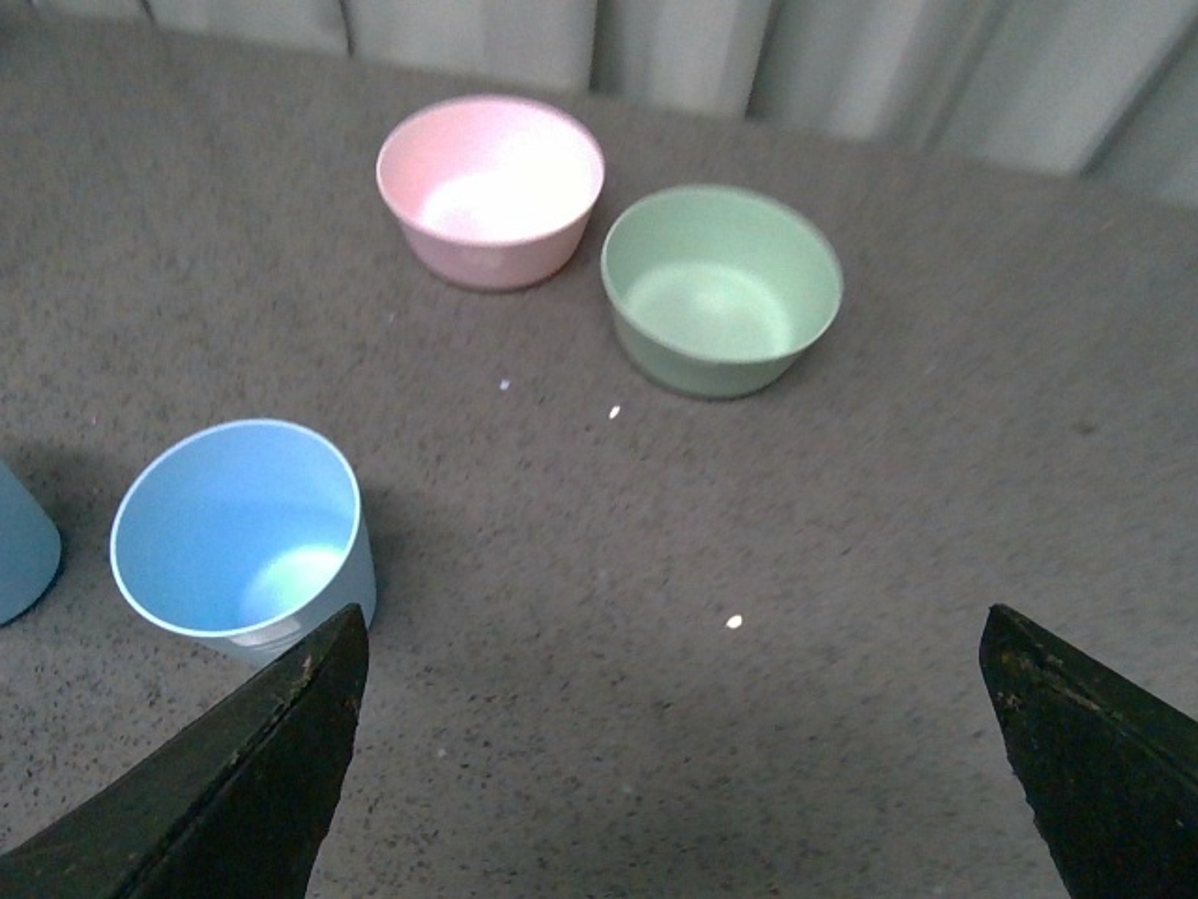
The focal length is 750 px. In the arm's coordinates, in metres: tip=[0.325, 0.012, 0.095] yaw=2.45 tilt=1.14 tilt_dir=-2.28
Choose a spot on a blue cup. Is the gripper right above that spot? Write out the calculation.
Blue cup: at (238, 547)
Where the gripper would land: (594, 849)
Gap right in the image ≈ -0.145 m
Gap up in the image ≈ 0.102 m
Image right, in the arm's axes = (cos(yaw), sin(yaw)) = (cos(2.45), sin(2.45)) = (-0.770, 0.638)
Image up, in the arm's axes = (-sin(yaw), cos(yaw)) = (-0.638, -0.770)
Move = gap right × image right + gap up × image up = -0.145 × (-0.770, 0.638) + 0.102 × (-0.638, -0.770) = (0.047, -0.171) m
Goal = tip + move = (0.325, 0.012) + (0.047, -0.171) = (0.372, -0.159) m
Length of the move = √(0.047² + (-0.171)²) = 0.177 m
Lined up (within 0.02 m)? 0.177 ≥ 0.02, so no
